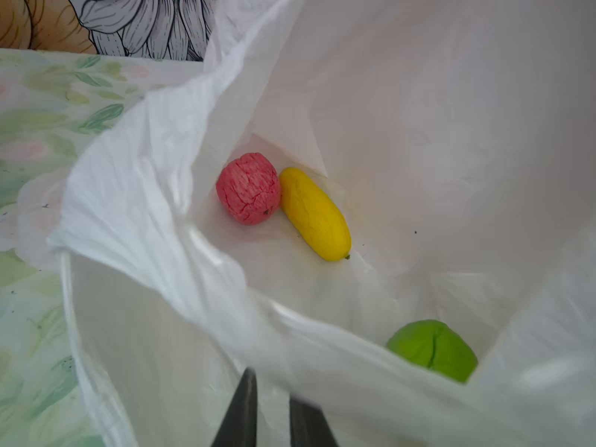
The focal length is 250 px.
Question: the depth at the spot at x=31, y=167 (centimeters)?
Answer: 23.8 cm

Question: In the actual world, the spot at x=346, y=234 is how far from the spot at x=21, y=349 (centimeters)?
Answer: 28.6 cm

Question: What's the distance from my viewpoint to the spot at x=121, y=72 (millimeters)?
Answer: 373 mm

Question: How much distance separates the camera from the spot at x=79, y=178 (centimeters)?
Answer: 6.8 cm

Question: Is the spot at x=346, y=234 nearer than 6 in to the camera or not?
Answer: no

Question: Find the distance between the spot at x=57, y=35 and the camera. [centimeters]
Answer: 38.1 cm

